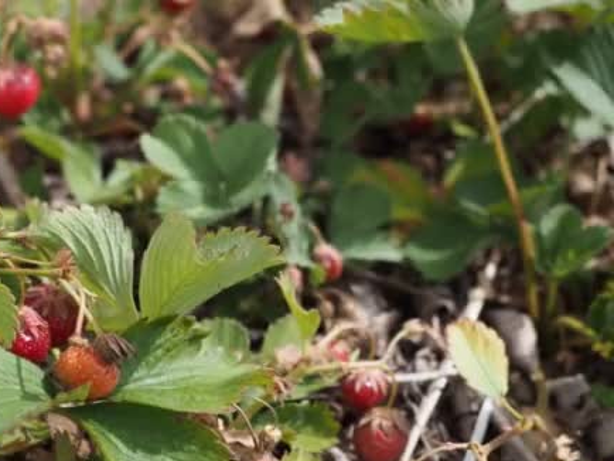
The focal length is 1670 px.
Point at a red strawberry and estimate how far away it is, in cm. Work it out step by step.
Pixel: (87, 371)
Edges: (58, 358), (118, 383)
Size in pixels = sqrt((118 - 58)^2 + (383 - 358)^2) = 65 px
Physical size: about 1.5 cm
Depth = focal length * physical size / size in pixels = 1670 * 1.5 / 65 = 38.5 cm
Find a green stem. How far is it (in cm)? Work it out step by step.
Pixel: (505, 177)
Edges: (463, 38), (536, 316)
Size in pixels = sqrt((536 - 463)^2 + (316 - 38)^2) = 287 px
Physical size: about 8.3 cm
Depth = focal length * physical size / size in pixels = 1670 * 8.3 / 287 = 48.3 cm
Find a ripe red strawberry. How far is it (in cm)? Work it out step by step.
Pixel: (29, 337)
Edges: (20, 307), (38, 364)
Size in pixels = sqrt((38 - 20)^2 + (364 - 307)^2) = 60 px
Physical size: about 1.4 cm
Depth = focal length * physical size / size in pixels = 1670 * 1.4 / 60 = 39.0 cm
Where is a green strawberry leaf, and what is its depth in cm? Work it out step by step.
Pixel: (183, 369)
Edges: (126, 361), (266, 385)
Size in pixels = sqrt((266 - 126)^2 + (385 - 361)^2) = 142 px
Physical size: about 3.3 cm
Depth = focal length * physical size / size in pixels = 1670 * 3.3 / 142 = 38.8 cm
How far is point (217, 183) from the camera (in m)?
0.50
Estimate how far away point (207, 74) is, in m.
0.56
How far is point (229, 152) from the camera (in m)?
0.50
